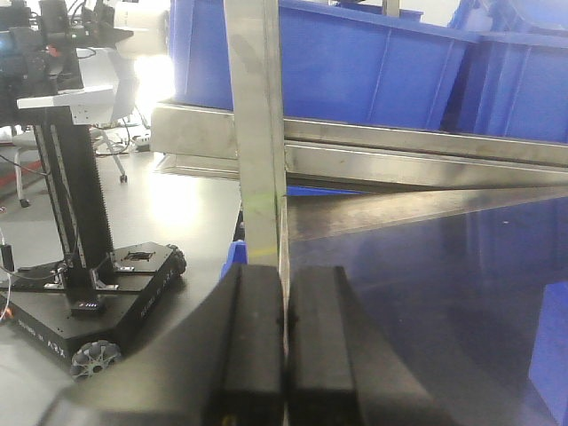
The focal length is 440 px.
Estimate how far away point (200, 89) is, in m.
0.65
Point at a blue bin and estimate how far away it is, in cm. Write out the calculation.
Position in the image: (516, 82)
Opposite edges: (508, 136), (518, 34)
Apparent size = √((518 - 508)² + (136 - 34)²) = 102 px
Actual size ≈ 14.4 cm
Depth = focal length · actual size / apparent size = 440 · 14.4 / 102 = 62.1 cm
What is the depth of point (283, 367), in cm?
7.9
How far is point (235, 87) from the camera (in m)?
0.56
